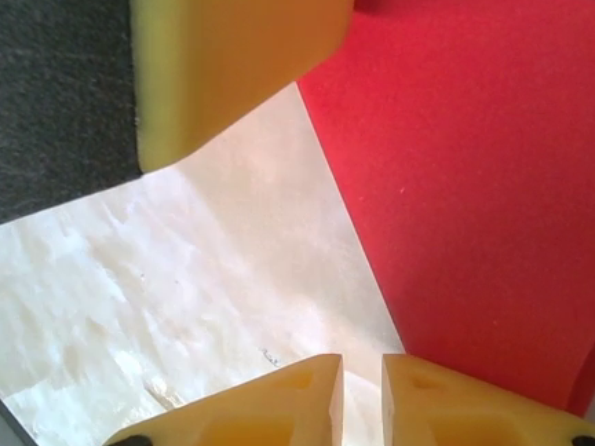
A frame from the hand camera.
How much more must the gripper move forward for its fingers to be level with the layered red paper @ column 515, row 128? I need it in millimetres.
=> 6
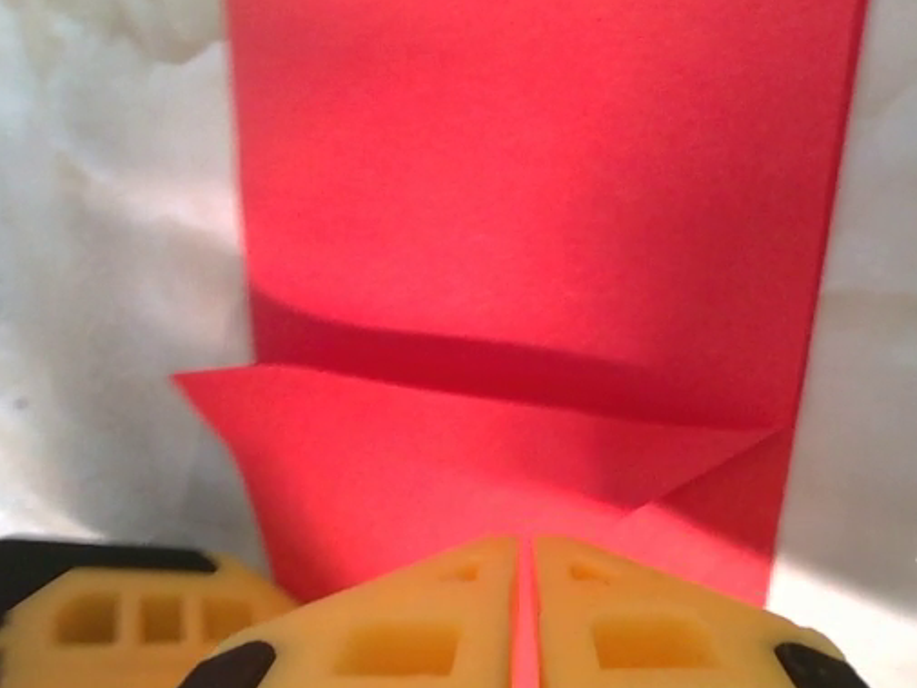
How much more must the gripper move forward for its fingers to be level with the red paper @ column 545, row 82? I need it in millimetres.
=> 29
